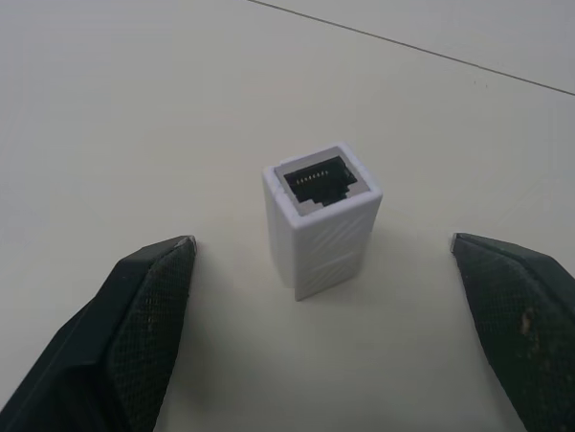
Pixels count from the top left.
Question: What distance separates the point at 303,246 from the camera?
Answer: The depth of the point at 303,246 is 0.083 m.

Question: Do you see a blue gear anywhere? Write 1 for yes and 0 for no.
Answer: 0

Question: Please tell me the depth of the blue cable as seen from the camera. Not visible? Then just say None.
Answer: None

